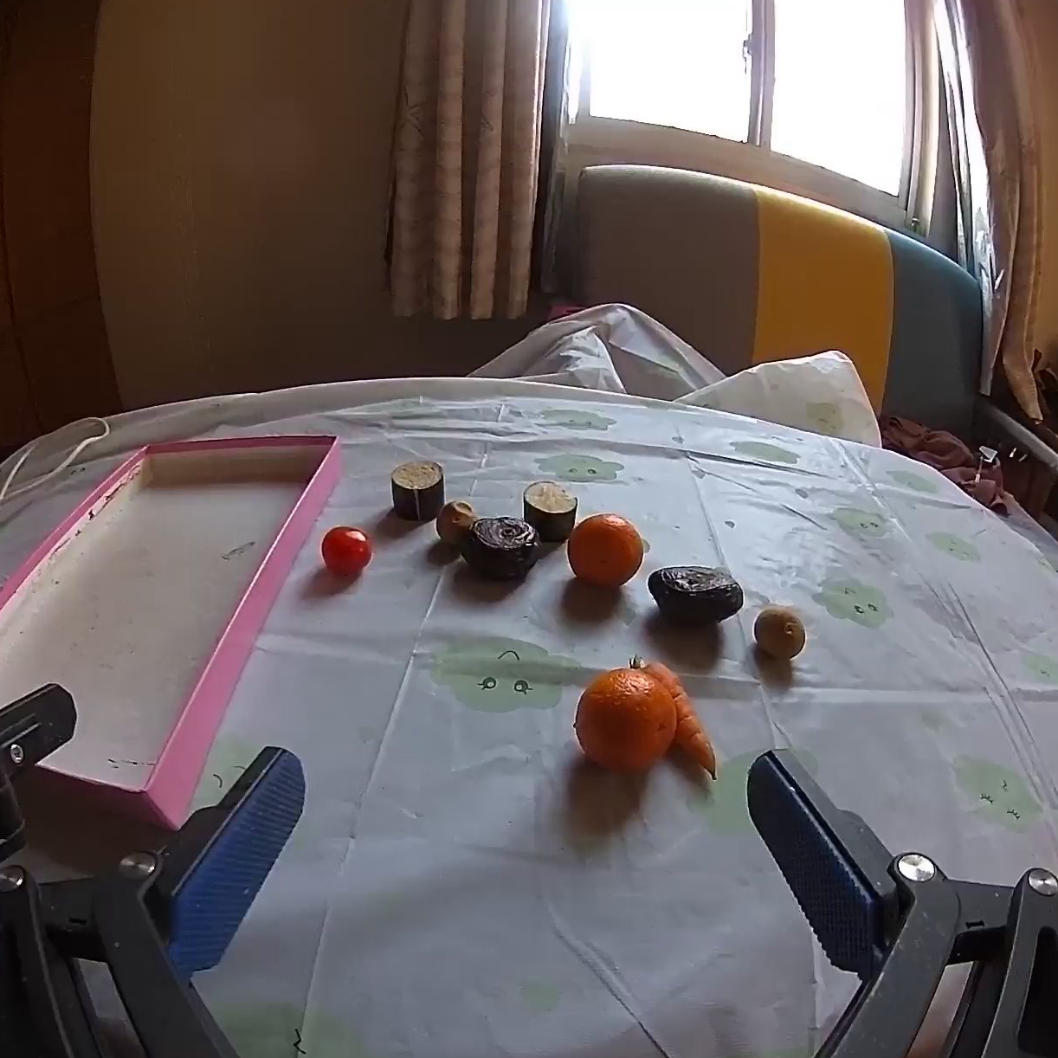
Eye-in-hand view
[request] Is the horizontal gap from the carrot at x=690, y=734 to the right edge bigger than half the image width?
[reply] no
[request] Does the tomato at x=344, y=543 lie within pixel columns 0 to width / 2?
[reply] yes
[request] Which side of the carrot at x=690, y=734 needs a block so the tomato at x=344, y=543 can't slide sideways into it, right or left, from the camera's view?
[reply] left
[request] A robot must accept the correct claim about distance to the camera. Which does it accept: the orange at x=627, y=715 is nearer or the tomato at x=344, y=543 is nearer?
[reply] the orange is nearer
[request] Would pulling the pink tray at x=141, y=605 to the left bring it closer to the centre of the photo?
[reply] no
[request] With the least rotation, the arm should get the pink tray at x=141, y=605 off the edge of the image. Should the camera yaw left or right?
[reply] right
